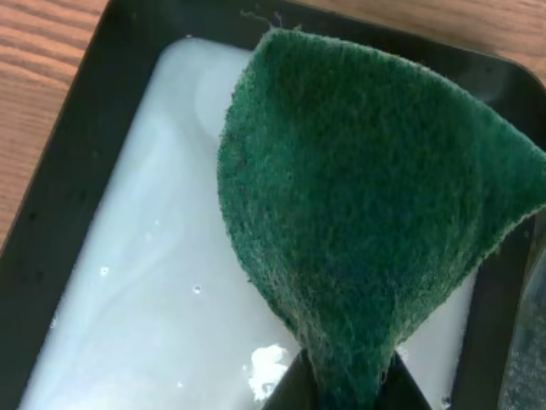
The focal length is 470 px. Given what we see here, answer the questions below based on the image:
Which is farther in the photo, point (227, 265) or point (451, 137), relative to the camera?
point (227, 265)

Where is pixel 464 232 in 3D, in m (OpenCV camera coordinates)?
(0.032, 0.005, 0.075)

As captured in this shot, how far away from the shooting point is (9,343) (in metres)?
0.195

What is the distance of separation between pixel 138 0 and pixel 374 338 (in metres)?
0.184

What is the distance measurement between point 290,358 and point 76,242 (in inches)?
4.13

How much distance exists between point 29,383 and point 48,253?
0.183 ft

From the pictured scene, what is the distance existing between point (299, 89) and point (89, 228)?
16.6 centimetres

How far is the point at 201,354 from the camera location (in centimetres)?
20.5

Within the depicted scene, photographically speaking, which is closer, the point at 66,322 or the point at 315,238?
the point at 315,238

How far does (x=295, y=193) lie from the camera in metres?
0.081

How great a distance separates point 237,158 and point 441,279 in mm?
43

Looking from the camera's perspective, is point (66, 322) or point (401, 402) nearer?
point (401, 402)

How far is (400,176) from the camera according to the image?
75 mm

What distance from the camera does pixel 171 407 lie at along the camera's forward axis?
20.2 centimetres

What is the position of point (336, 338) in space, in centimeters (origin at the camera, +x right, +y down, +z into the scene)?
(1.1, 2.3, 7.8)

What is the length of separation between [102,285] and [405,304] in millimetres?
170

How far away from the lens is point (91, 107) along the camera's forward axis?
0.670ft

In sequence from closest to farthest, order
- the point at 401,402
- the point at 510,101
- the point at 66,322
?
the point at 401,402 < the point at 510,101 < the point at 66,322

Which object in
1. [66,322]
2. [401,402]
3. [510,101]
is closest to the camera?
[401,402]

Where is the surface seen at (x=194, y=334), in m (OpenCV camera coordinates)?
(-0.033, 0.056, 0.208)

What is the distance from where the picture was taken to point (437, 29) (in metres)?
0.228

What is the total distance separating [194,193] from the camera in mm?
221

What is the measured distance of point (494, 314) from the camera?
0.176 metres
